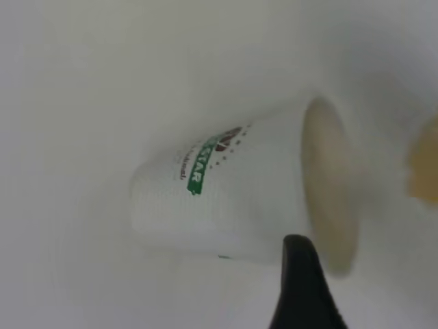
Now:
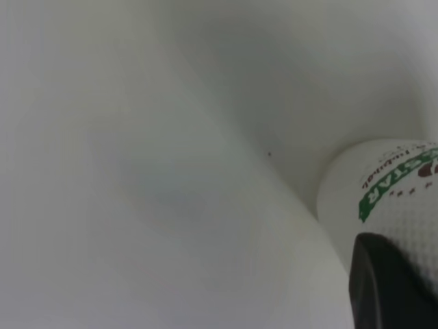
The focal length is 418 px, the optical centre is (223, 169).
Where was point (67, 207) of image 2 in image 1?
[44, 242]
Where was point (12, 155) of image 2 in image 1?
[17, 208]
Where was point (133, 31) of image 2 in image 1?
[73, 134]
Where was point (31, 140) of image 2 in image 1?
[25, 199]
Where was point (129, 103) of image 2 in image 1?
[72, 175]
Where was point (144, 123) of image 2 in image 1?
[81, 188]
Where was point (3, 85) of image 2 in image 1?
[13, 167]
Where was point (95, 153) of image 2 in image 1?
[57, 207]
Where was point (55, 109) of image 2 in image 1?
[36, 180]
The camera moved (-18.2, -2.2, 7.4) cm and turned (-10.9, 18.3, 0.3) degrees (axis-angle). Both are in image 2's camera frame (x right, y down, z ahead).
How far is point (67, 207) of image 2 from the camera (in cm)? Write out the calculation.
In image 1: (44, 242)
Lens distortion: small
With the camera's turn undone = (44, 242) rotated by (10.9, -18.3, -0.3) degrees = (-141, 170)
Parallax in x = -141 - 67 = -208 px
Pixels from centre = -141 - 223 = -364 px
Depth = (focal length * move right - pixels from centre * move ahead) / parallax = (418 * (-18.2) - (-364) * 7.4) / (-208) = (-7607.6 - (-2693.6)) / (-208) = -4914 / (-208) = 23.6 cm
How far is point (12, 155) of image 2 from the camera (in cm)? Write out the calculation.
In image 1: (17, 208)
Lens distortion: small
With the camera's turn undone = (17, 208) rotated by (10.9, -18.3, -0.3) degrees = (-188, 129)
Parallax in x = -188 - 12 = -200 px
Pixels from centre = -188 - 223 = -411 px
Depth = (focal length * move right - pixels from centre * move ahead) / parallax = (418 * (-18.2) - (-411) * 7.4) / (-200) = (-7607.6 - (-3041.4)) / (-200) = -4566.2 / (-200) = 22.8 cm
